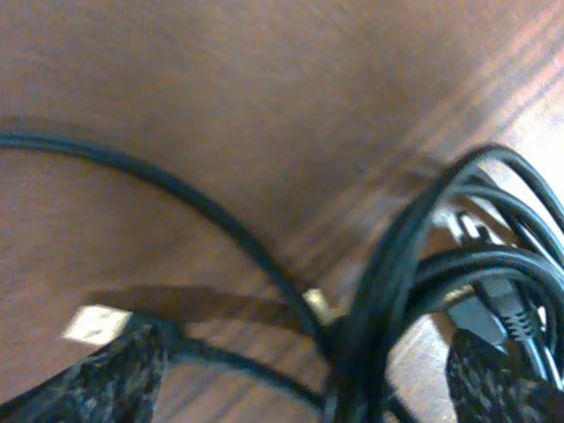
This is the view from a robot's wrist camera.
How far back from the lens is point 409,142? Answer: 15.8 centimeters.
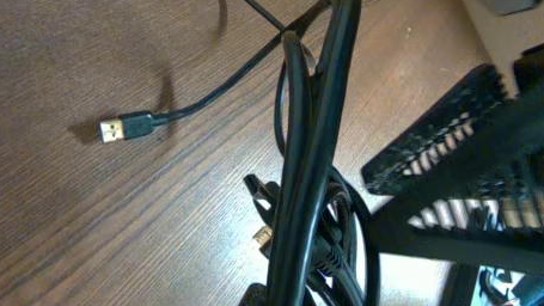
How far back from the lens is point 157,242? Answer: 24.7 centimeters.
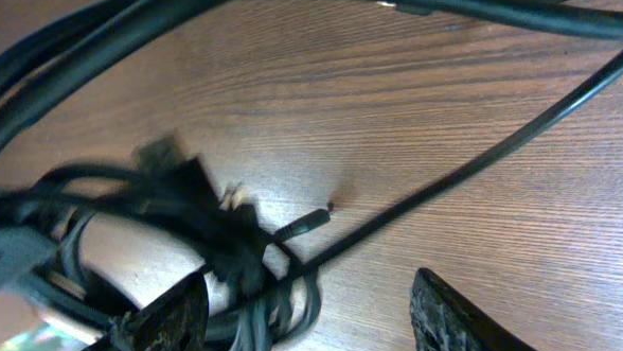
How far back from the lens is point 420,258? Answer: 23.2 centimeters.
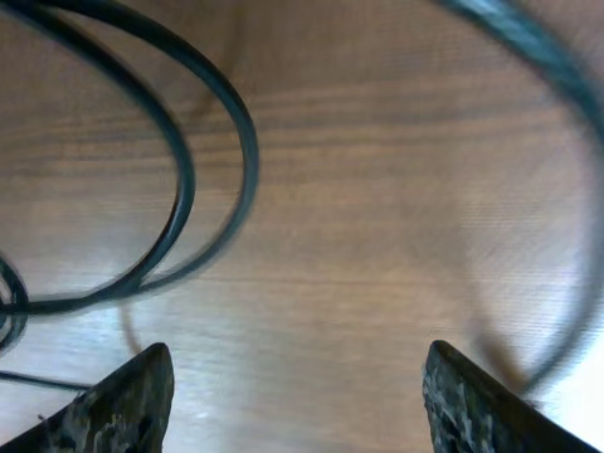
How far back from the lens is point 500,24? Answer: 16.9 centimeters.
